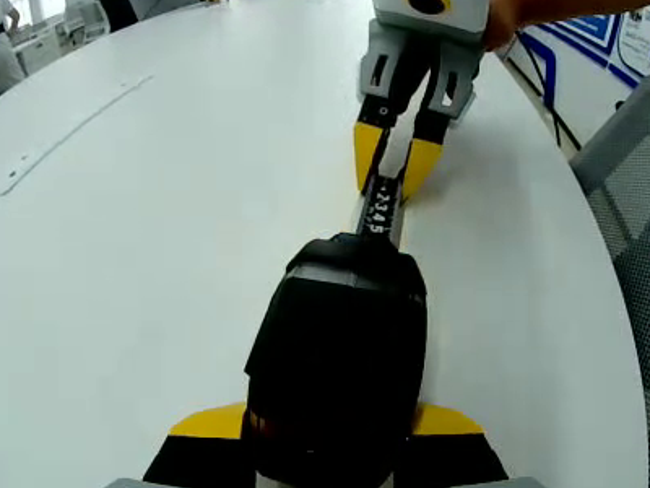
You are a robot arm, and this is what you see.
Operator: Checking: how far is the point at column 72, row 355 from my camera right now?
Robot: roughly 5.9 inches
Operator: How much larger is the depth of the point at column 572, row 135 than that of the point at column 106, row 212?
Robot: roughly 68.4 inches
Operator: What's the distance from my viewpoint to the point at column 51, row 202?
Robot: roughly 9.5 inches
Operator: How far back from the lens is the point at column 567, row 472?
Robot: roughly 4.4 inches
